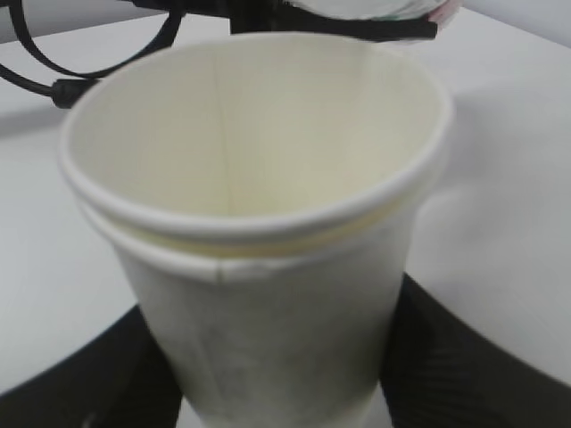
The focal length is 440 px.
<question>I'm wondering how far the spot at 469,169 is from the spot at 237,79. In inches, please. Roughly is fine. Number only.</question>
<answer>9</answer>
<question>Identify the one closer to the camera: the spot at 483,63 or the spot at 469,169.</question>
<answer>spot at 469,169</answer>
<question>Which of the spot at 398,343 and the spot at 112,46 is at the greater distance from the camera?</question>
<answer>spot at 112,46</answer>
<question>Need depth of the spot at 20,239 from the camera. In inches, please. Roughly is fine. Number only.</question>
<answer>11</answer>
